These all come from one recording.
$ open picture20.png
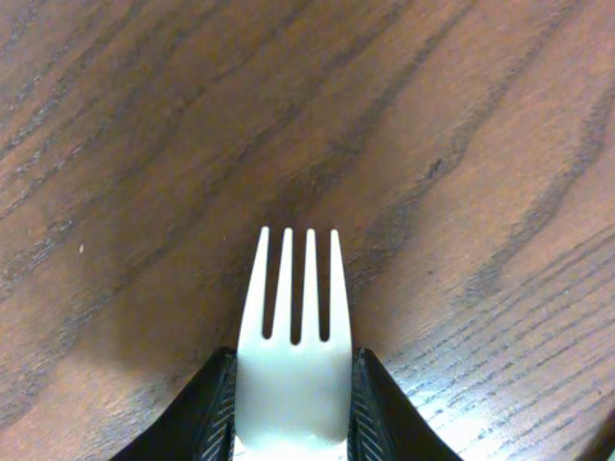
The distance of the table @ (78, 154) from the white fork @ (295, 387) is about 2.8 inches.
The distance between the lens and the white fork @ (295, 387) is 3.4 inches.
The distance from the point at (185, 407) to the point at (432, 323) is 2.3 inches.
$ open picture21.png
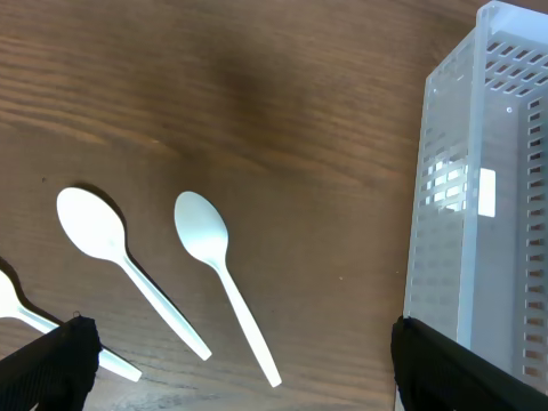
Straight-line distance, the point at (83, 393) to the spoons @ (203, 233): 8.2 inches.
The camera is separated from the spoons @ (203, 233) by 11.7 inches.
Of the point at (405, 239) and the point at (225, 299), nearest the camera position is the point at (225, 299).
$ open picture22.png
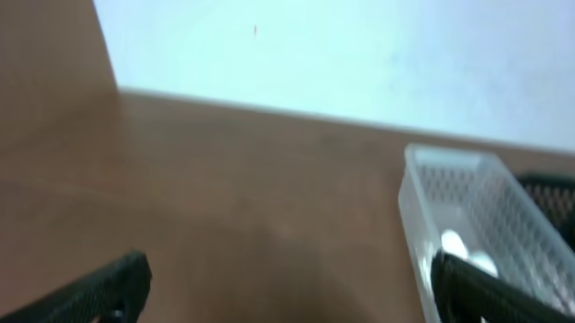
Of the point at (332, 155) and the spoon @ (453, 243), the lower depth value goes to the spoon @ (453, 243).
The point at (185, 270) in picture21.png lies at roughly 11.5 inches from the camera.
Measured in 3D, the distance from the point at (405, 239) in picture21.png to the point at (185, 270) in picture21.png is 7.7 inches.
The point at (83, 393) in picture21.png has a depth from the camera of 3.5 inches.
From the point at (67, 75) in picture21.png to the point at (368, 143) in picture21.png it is 10.7 inches.
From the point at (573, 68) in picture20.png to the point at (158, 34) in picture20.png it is 3.6 inches.
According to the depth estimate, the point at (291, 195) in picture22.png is 18.1 inches from the camera.
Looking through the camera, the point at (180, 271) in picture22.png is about 13.5 inches away.
